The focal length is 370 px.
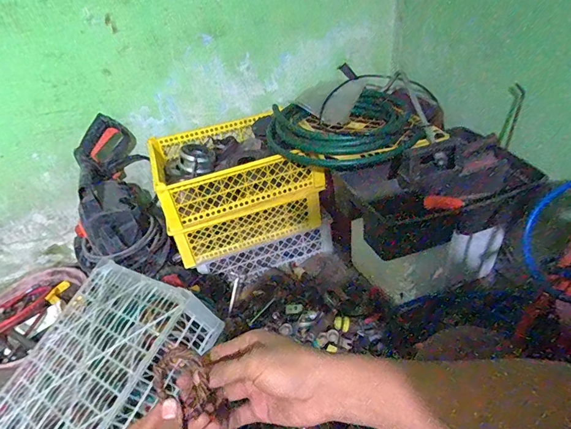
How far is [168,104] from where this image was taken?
3.548 ft

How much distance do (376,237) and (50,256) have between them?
1.020 meters

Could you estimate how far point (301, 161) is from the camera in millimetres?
957

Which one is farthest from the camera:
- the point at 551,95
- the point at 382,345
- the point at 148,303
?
the point at 382,345

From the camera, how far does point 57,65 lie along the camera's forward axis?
94.5cm

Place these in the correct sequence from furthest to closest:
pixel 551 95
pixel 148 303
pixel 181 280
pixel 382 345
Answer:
pixel 181 280 > pixel 382 345 > pixel 148 303 > pixel 551 95

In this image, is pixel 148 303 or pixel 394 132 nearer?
pixel 148 303

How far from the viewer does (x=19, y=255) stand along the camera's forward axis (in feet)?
3.788

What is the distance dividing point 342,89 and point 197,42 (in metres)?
0.418

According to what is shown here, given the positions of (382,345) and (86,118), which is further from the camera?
(86,118)

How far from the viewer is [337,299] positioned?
1019mm

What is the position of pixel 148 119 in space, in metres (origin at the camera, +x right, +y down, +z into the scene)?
(-0.399, -0.276, 1.078)

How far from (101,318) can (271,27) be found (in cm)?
85.5

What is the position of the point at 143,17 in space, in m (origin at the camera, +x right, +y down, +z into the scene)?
(-0.362, -0.500, 0.939)

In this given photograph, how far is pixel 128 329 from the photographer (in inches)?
28.82

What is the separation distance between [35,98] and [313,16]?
0.781 m

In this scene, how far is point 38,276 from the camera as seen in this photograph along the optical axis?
1.184m

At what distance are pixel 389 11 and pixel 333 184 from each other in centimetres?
45.6

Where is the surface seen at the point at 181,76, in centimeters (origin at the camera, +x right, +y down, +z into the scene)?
(-29.7, -39.2, 105.3)

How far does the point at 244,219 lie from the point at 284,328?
0.313 meters

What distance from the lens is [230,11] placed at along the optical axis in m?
0.980

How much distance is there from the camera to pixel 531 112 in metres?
0.675
